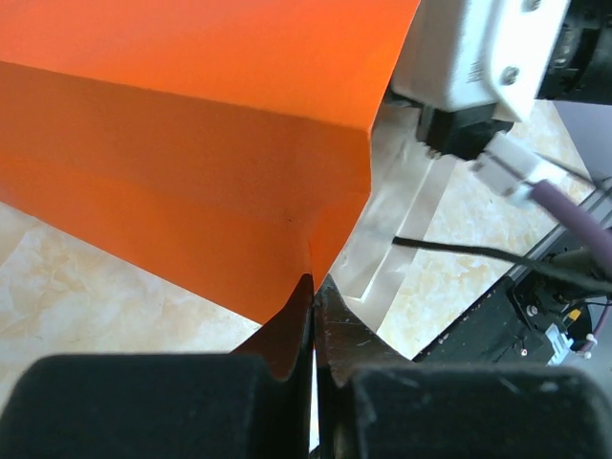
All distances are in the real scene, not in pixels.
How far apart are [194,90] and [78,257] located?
22.7 cm

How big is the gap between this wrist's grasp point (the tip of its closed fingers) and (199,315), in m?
0.19

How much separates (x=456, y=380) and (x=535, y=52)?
0.407 feet

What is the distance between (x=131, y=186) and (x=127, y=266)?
0.544 ft

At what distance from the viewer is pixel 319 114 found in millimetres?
93

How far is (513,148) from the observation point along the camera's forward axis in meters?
0.12

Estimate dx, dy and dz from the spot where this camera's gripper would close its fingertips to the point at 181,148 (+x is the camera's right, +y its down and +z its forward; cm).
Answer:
(-4.0, -4.3, -2.7)

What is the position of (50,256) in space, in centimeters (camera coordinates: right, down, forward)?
(-17.1, 1.8, 27.8)

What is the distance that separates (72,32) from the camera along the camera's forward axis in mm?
131

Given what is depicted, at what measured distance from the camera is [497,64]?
0.11 meters

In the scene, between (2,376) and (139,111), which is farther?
(2,376)

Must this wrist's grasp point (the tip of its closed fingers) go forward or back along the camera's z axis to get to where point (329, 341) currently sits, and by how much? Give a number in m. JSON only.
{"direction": "back", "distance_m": 0.064}

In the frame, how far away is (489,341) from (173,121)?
17.62 inches

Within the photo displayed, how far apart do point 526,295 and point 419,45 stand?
46.8 cm

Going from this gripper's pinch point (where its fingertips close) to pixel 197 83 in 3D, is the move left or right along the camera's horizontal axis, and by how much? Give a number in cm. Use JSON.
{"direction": "left", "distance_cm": 3.1}

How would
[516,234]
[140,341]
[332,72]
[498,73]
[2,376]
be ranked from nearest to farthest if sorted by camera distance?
[332,72], [498,73], [2,376], [140,341], [516,234]

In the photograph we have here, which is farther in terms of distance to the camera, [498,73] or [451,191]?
[451,191]

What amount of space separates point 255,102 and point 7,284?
249mm

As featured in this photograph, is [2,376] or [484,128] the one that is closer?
[484,128]

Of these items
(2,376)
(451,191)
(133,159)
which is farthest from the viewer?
(451,191)

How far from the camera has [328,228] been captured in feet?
0.40

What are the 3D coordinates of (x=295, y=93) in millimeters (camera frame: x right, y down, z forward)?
(-2, -32, 97)

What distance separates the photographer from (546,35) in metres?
0.12

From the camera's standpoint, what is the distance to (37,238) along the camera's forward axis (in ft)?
0.91

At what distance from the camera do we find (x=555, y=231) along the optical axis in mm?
577

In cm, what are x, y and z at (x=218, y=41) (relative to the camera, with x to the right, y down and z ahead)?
(-2.3, -4.9, 10.9)

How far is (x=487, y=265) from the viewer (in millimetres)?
492
